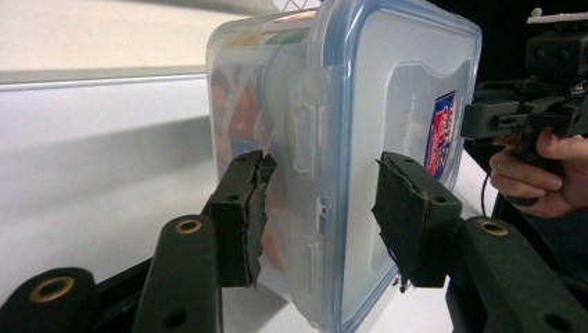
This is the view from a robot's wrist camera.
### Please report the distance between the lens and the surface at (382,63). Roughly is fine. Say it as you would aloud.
Eleven centimetres

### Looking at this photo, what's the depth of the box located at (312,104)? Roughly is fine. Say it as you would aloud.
Nine centimetres

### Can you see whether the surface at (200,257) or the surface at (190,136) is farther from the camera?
The surface at (190,136)

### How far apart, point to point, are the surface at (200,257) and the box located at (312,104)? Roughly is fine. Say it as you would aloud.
Five centimetres

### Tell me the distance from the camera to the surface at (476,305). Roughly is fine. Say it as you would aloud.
Seven centimetres

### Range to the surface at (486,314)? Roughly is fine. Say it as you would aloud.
Six centimetres

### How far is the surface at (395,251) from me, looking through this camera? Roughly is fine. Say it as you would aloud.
Nine centimetres

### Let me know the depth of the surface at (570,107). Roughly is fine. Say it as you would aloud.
Twenty centimetres

